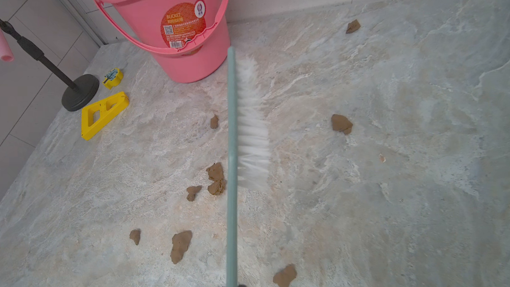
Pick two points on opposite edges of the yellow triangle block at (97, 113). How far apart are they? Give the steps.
True span: about 12.8 cm
Edges: (81, 128), (122, 92)
Apparent span = sqrt((122 - 81)^2 + (128 - 92)^2) = 55 px
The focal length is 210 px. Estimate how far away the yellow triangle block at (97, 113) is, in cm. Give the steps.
Distance from the camera = focal length * true span / apparent span = 210 * 12.8 / 55 = 48.9 cm
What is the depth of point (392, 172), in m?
0.264
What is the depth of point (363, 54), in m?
0.352
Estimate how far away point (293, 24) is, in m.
0.437
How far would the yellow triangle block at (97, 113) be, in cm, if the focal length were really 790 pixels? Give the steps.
Distance from the camera = focal length * true span / apparent span = 790 * 12.8 / 55 = 183.9 cm
